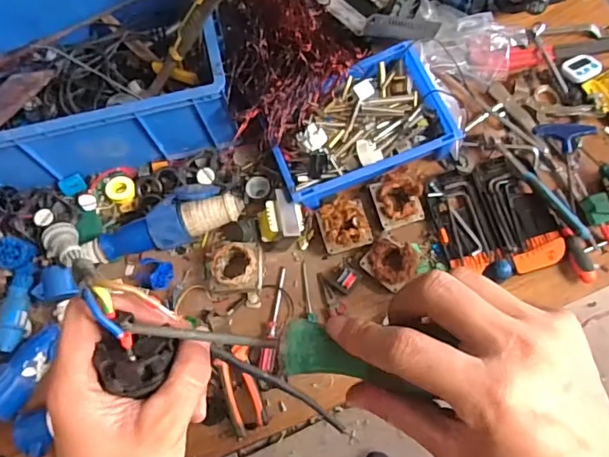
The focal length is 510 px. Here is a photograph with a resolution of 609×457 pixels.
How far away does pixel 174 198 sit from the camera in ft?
2.91

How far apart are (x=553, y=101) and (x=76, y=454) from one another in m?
0.99

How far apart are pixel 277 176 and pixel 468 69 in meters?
0.44

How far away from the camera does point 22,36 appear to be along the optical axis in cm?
110.0

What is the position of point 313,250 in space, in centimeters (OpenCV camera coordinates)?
(1.8, 3.7, 90.5)

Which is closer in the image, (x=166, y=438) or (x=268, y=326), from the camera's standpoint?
(x=166, y=438)

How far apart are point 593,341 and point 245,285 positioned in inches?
47.39

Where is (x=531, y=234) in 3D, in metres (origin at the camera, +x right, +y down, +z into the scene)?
(0.406, 0.011, 0.874)

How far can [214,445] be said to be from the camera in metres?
0.82

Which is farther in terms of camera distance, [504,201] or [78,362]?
[504,201]

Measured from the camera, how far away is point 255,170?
3.195ft

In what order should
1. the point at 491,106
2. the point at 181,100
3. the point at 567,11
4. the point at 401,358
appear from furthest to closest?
1. the point at 567,11
2. the point at 491,106
3. the point at 181,100
4. the point at 401,358

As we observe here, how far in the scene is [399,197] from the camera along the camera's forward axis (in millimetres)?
914

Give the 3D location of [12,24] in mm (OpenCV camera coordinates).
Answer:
(-571, -406, 1083)

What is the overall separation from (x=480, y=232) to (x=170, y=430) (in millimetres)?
724

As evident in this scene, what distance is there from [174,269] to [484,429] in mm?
791

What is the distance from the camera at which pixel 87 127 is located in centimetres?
83.9

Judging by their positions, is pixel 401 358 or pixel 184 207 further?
pixel 184 207

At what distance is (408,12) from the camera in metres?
0.97

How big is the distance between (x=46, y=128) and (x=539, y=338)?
2.713ft

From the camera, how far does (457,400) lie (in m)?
0.19

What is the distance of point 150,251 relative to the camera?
925 mm

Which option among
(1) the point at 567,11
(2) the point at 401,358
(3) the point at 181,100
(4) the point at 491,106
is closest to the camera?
(2) the point at 401,358
